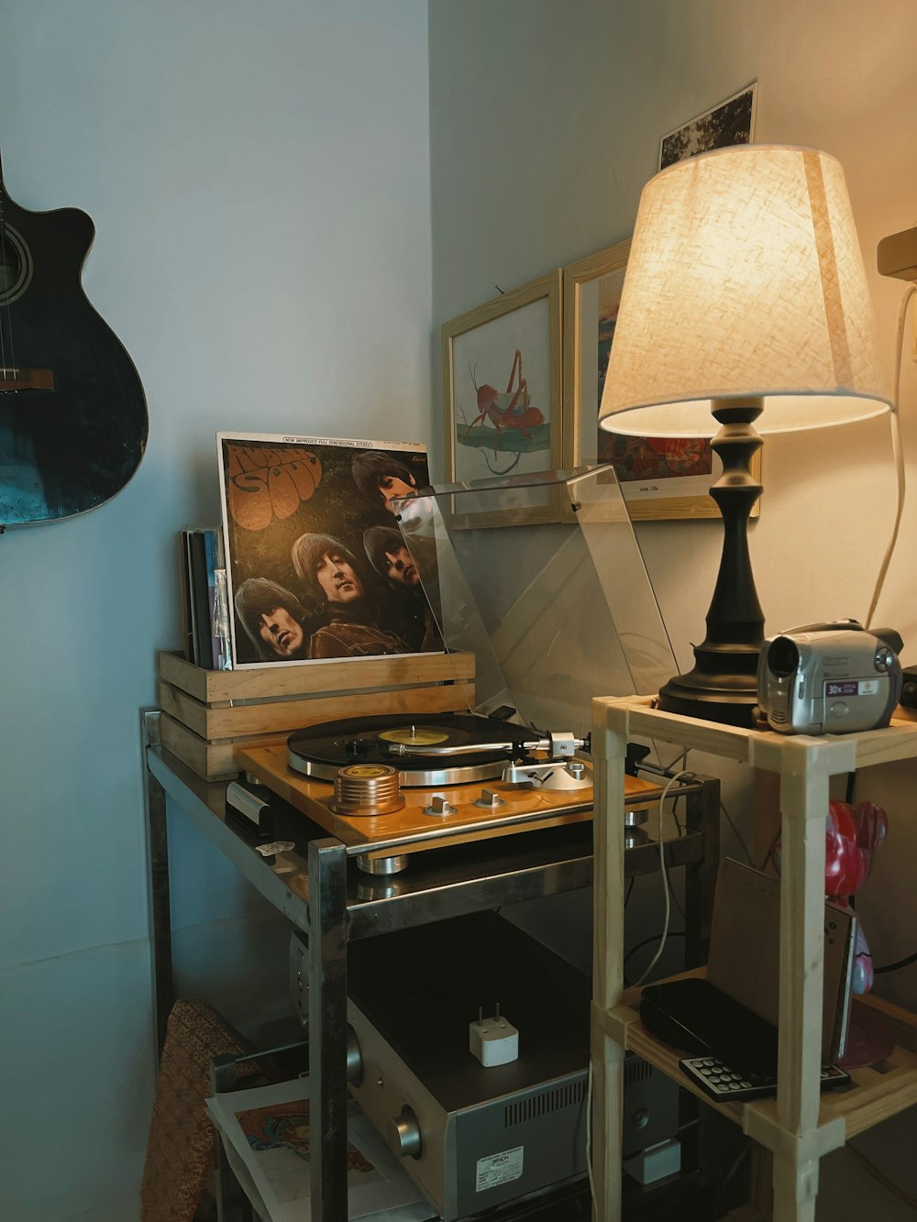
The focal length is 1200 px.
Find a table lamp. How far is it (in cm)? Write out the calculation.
Position in the image: (741, 355)
Endpoints: (712, 716), (756, 144)
Apparent span = sqrt((756 - 712)**2 + (716 - 144)**2) = 574 px
True span ~ 52.7 cm
Depth = focal length * true span / apparent span = 1200 * 52.7 / 574 = 110.2 cm
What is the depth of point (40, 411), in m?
1.702
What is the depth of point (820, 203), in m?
1.092
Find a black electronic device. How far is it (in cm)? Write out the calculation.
Position in the image: (718, 1038)
Endpoints: (645, 991), (840, 1084)
Apparent span = sqrt((840 - 645)**2 + (1084 - 991)**2) = 216 px
True span ~ 20.5 cm
Depth = focal length * true span / apparent span = 1200 * 20.5 / 216 = 113.9 cm
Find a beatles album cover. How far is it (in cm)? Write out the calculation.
Position in the image: (319, 547)
Endpoints: (288, 437), (354, 655)
Apparent span = sqrt((354 - 288)**2 + (655 - 437)**2) = 228 px
True span ~ 33.5 cm
Depth = focal length * true span / apparent span = 1200 * 33.5 / 228 = 176.3 cm
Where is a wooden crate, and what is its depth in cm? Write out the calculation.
Position in the image: (296, 701)
Endpoints: (160, 721), (472, 675)
Apparent span = sqrt((472 - 160)**2 + (721 - 675)**2) = 315 px
True span ~ 44.2 cm
Depth = focal length * true span / apparent span = 1200 * 44.2 / 315 = 168.4 cm
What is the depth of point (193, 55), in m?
1.891
